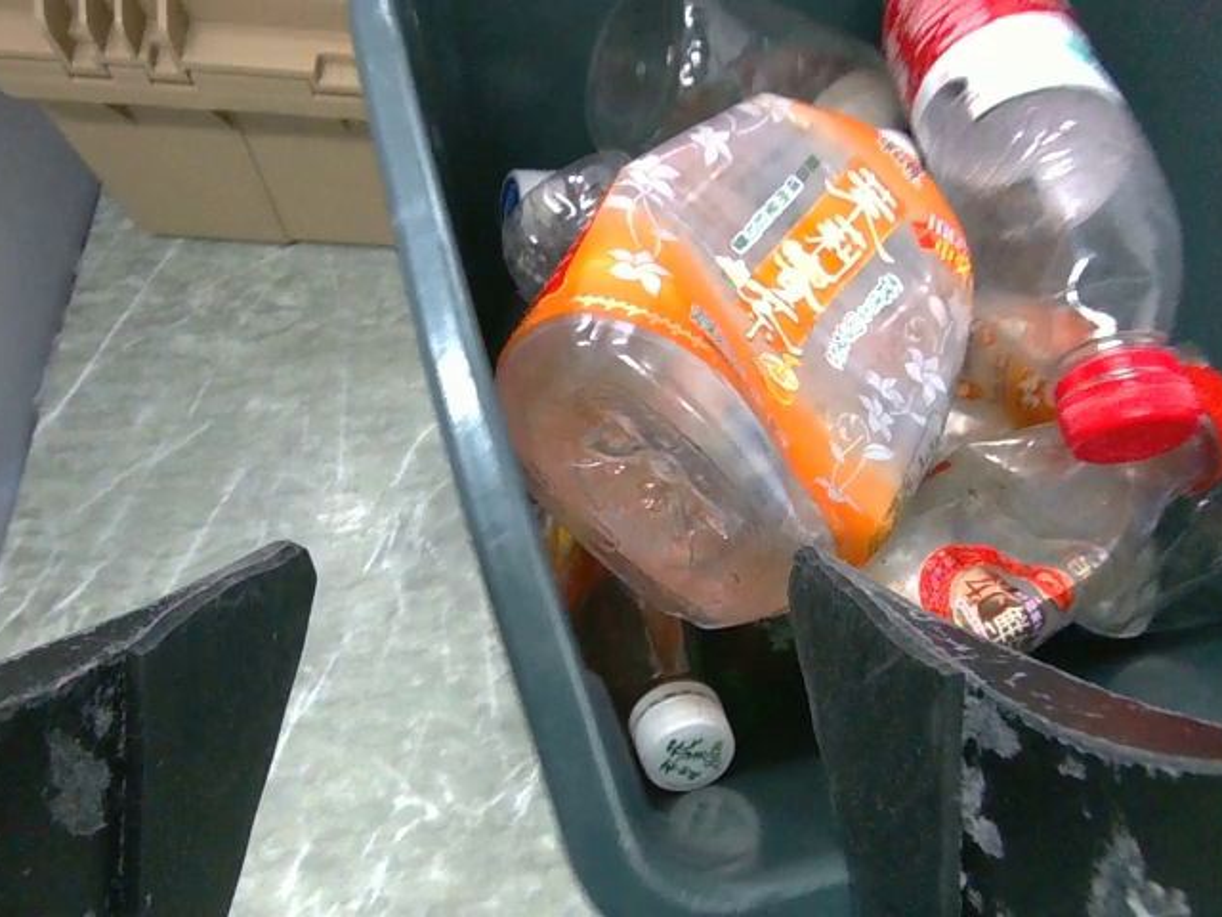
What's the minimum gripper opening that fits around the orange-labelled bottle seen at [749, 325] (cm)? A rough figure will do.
11
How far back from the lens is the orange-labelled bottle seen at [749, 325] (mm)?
208
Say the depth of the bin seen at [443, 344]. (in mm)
153
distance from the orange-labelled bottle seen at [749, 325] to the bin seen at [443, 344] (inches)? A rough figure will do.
3
